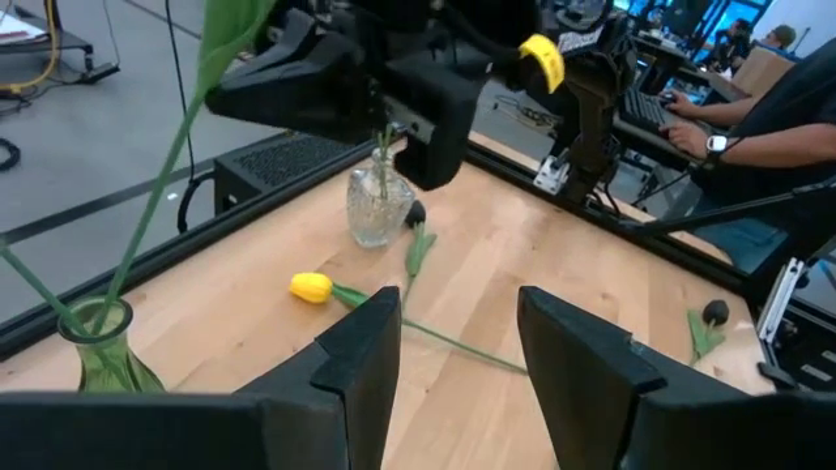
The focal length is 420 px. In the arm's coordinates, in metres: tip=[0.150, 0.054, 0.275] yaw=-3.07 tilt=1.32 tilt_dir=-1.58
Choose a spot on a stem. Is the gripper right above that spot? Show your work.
Stem: at (196, 103)
Where the gripper would land: below the picture
Gap right in the picture ≈ -0.121 m
Gap up in the picture ≈ 0.131 m
Picture right, in the arm's axes = (cos(yaw), sin(yaw)) = (cos(-3.07), sin(-3.07)) = (-0.997, -0.072)
Picture up, in the arm's axes = (-sin(yaw), cos(yaw)) = (0.072, -0.997)
Move = gap right × picture right + gap up × picture up = -0.121 × (-0.997, -0.072) + 0.131 × (0.072, -0.997) = (0.130, -0.122) m
New position = tip + move = (0.150, 0.054) + (0.130, -0.122) = (0.280, -0.068) m
Distance to move = √(0.130² + (-0.122)²) = 0.178 m
Lined up (within 0.02 m)? 0.178 ≥ 0.02, so no
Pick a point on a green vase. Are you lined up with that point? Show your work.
Green vase: at (114, 371)
Where the gripper would land: below the picture
Gap right in the picture ≈ -0.160 m
Gap up in the picture ≈ 0.096 m
Picture right, in the arm's axes = (cos(yaw), sin(yaw)) = (cos(-3.07), sin(-3.07)) = (-0.997, -0.072)
Picture up, in the arm's axes = (-sin(yaw), cos(yaw)) = (0.072, -0.997)
Move = gap right × picture right + gap up × picture up = -0.160 × (-0.997, -0.072) + 0.096 × (0.072, -0.997) = (0.166, -0.084) m
New position = tip + move = (0.150, 0.054) + (0.166, -0.084) = (0.316, -0.030) m
Distance to move = √(0.166² + (-0.084)²) = 0.186 m
Lined up (within 0.02 m)? 0.186 ≥ 0.02, so no
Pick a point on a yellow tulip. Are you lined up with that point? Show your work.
Yellow tulip: at (311, 285)
Where the gripper would land: below the picture
Gap right in the picture ≈ -0.059 m
Gap up in the picture ≈ 0.268 m
Picture right, in the arm's axes = (cos(yaw), sin(yaw)) = (cos(-3.07), sin(-3.07)) = (-0.997, -0.072)
Picture up, in the arm's axes = (-sin(yaw), cos(yaw)) = (0.072, -0.997)
Move = gap right × picture right + gap up × picture up = -0.059 × (-0.997, -0.072) + 0.268 × (0.072, -0.997) = (0.078, -0.263) m
New position = tip + move = (0.150, 0.054) + (0.078, -0.263) = (0.228, -0.209) m
Distance to move = √(0.078² + (-0.263)²) = 0.274 m
Lined up (within 0.02 m)? 0.274 ≥ 0.02, so no
